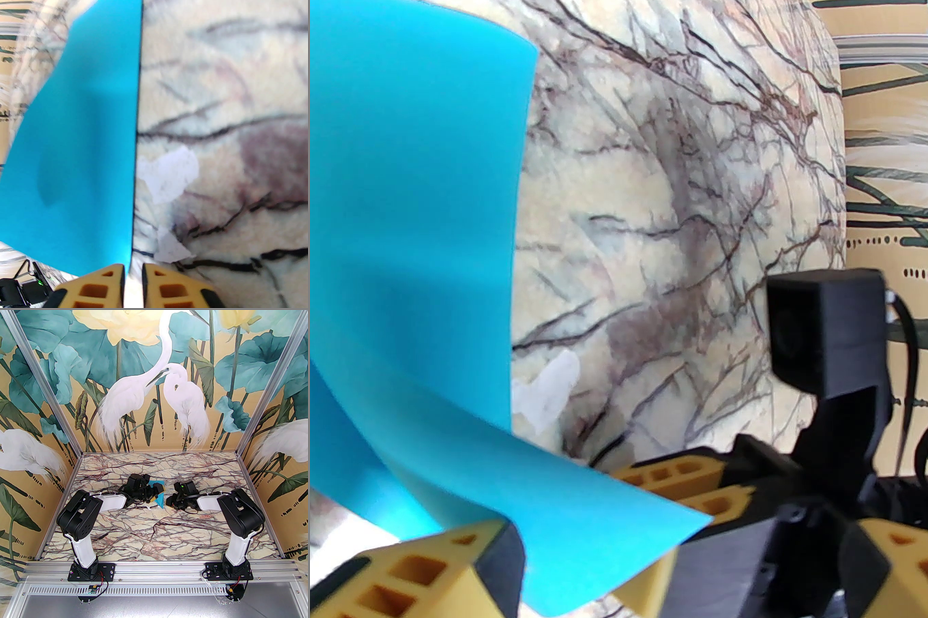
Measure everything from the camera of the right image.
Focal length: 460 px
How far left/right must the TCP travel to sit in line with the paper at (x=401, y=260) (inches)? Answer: Left 2.6 inches
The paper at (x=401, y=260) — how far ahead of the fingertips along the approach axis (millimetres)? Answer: Approx. 40 millimetres
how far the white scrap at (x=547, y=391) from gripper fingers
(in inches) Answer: Approx. 3.0 inches
